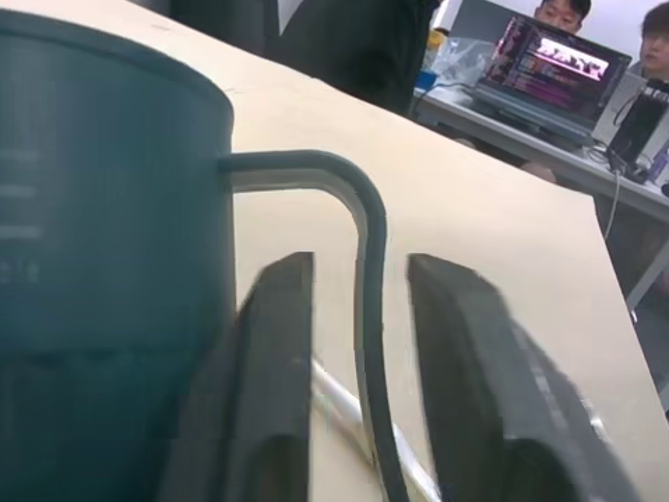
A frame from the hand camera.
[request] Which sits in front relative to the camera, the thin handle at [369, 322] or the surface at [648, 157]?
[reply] The thin handle at [369, 322].
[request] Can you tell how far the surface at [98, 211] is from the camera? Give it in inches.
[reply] 2.9 inches.
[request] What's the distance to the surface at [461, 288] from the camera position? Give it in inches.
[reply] 3.2 inches.
